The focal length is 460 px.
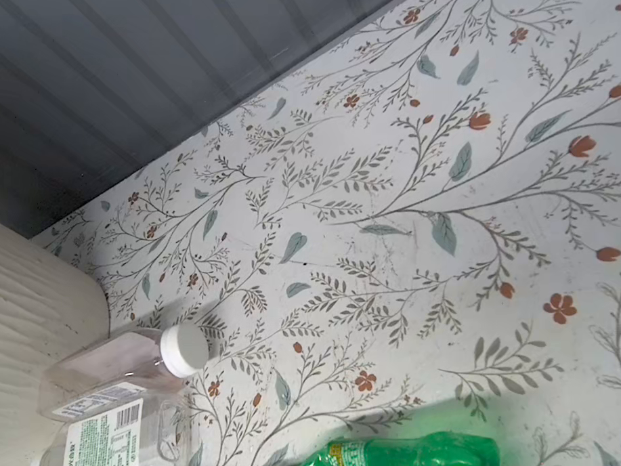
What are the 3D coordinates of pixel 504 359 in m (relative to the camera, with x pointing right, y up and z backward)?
(0.117, -0.072, -0.271)

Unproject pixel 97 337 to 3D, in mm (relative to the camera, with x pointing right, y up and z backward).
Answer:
(-223, -103, -464)

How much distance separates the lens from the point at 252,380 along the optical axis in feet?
1.180

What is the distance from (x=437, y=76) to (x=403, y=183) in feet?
0.320

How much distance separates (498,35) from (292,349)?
0.288m

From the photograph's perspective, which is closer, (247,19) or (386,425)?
(386,425)

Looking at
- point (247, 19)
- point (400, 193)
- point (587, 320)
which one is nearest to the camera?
point (587, 320)

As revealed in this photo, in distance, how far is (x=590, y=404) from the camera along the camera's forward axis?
239 mm

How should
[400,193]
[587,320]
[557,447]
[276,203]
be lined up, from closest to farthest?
[557,447], [587,320], [400,193], [276,203]

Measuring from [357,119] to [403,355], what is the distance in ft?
0.701

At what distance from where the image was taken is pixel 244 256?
42.7 cm

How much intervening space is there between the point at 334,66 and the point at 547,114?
8.63 inches

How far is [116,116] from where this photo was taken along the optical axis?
56.6 cm

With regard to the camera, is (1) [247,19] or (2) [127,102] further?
(2) [127,102]

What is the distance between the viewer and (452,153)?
35.8 centimetres

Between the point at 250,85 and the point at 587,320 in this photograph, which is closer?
the point at 587,320

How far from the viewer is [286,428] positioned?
324 millimetres

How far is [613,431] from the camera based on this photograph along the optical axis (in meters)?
0.229

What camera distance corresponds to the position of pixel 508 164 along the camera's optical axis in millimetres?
330

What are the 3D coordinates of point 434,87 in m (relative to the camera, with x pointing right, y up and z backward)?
(0.103, 0.112, -0.397)

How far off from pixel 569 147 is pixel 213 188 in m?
0.333

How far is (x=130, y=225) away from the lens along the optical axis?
0.551m

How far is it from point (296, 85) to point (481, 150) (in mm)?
225
